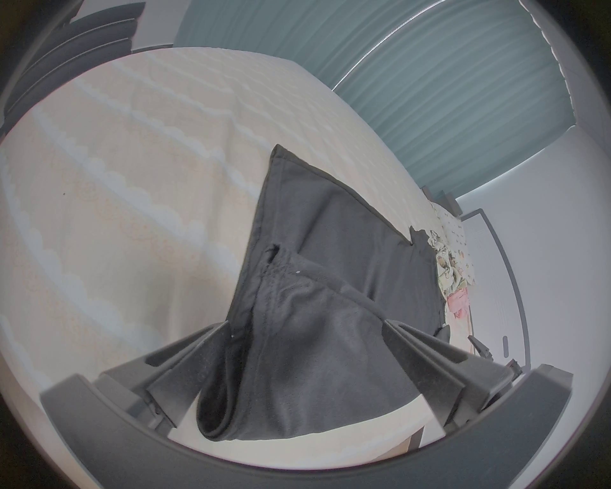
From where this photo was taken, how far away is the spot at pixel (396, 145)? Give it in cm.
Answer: 131.9 cm
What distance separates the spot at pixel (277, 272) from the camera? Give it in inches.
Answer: 5.2 in
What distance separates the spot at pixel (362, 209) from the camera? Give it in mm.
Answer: 272 mm
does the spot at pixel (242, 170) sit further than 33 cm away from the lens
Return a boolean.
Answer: false
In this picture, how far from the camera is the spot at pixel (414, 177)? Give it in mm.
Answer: 1544 mm
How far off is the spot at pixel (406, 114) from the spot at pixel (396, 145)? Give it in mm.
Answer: 313 mm
